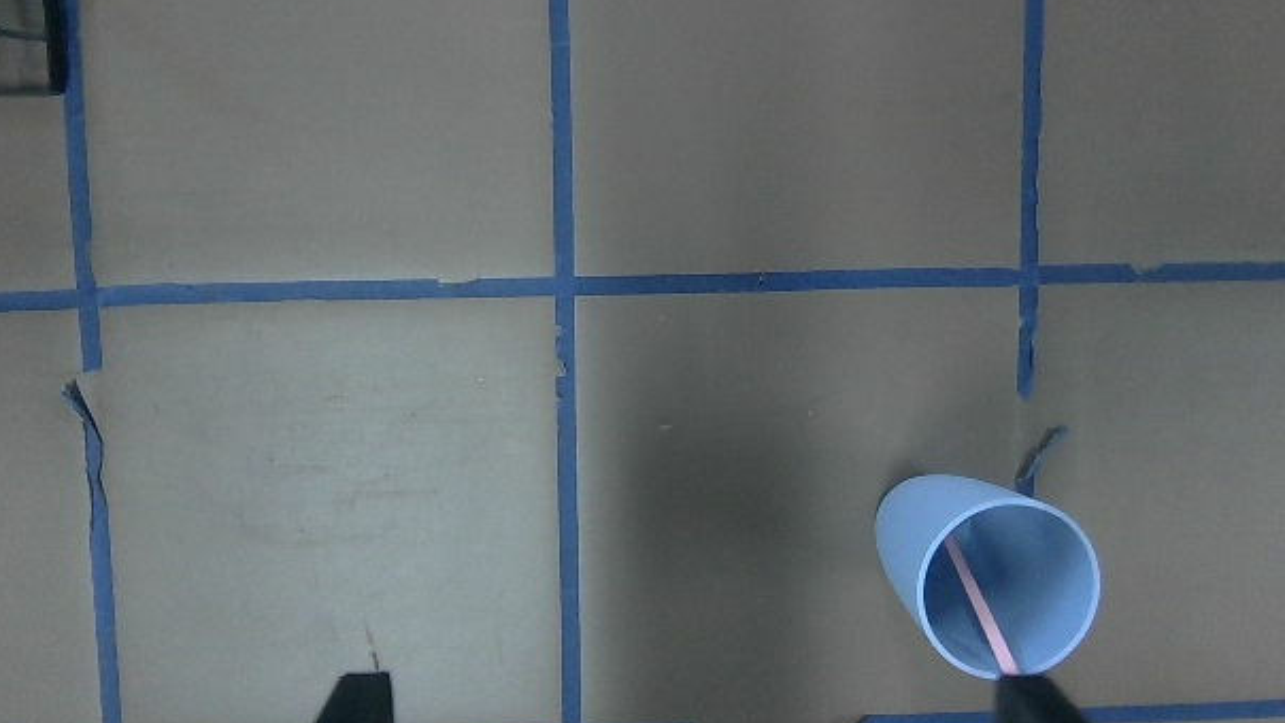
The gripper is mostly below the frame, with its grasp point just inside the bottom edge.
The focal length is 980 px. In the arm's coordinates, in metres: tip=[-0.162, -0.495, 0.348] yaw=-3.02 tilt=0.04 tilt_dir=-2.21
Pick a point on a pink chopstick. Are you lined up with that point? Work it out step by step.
Pink chopstick: at (956, 558)
Spot straight below the gripper: (615, 402)
Offset right in the image ~ 0.171 m
Offset up in the image ~ -0.078 m
Image right, in the arm's axes = (cos(yaw), sin(yaw)) = (cos(-3.02), sin(-3.02)) = (-0.993, -0.121)
Image up, in the arm's axes = (-sin(yaw), cos(yaw)) = (0.121, -0.993)
Move = offset right * image right + offset up * image up = 0.171 * (-0.993, -0.121) + (-0.078) * (0.121, -0.993) = (-0.179, 0.057) m
Goal = tip + move = (-0.162, -0.495) + (-0.179, 0.057) = (-0.341, -0.438) m
Distance to move = sqrt((-0.179)**2 + 0.057**2) = 0.188 m
Lined up (within 0.02 m)? 0.188 >= 0.02, so no
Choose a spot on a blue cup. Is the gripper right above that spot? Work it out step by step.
Blue cup: at (1032, 558)
Spot straight below the gripper: (615, 402)
Offset right in the image ~ 0.196 m
Offset up in the image ~ -0.069 m
Image right, in the arm's axes = (cos(yaw), sin(yaw)) = (cos(-3.02), sin(-3.02)) = (-0.993, -0.121)
Image up, in the arm's axes = (-sin(yaw), cos(yaw)) = (0.121, -0.993)
Move = offset right * image right + offset up * image up = 0.196 * (-0.993, -0.121) + (-0.069) * (0.121, -0.993) = (-0.203, 0.045) m
Goal = tip + move = (-0.162, -0.495) + (-0.203, 0.045) = (-0.365, -0.450) m
Distance to move = sqrt((-0.203)**2 + 0.045**2) = 0.208 m
Lined up (within 0.02 m)? 0.208 >= 0.02, so no
